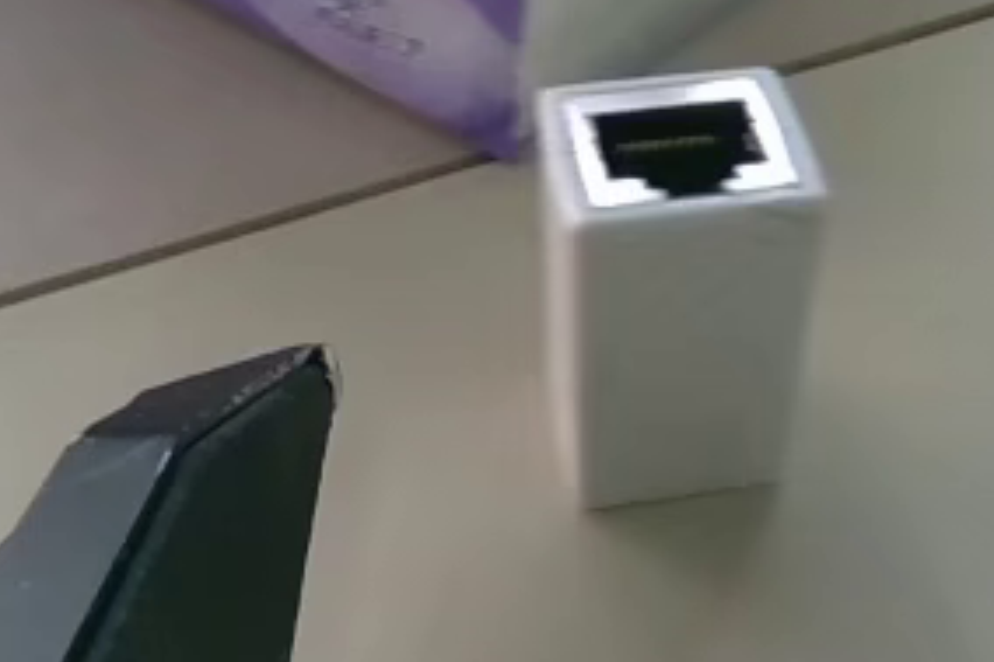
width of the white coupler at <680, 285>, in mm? 22
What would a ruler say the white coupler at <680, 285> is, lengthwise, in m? 0.037
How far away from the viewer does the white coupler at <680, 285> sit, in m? 0.111
